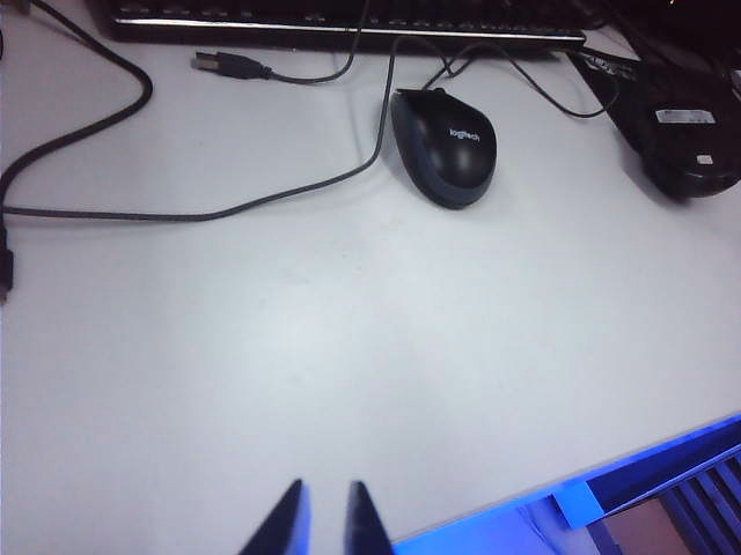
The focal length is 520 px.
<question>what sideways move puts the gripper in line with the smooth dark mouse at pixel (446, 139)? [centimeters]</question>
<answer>Right: 4.6 cm.</answer>
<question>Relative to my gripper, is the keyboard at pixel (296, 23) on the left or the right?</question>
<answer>Left.</answer>
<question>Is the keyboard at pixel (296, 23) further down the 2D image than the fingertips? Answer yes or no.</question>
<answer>No.</answer>
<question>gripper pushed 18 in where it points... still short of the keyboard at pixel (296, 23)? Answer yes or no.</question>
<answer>No.</answer>
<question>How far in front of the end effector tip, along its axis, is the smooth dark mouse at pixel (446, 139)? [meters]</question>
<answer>0.250 m.</answer>
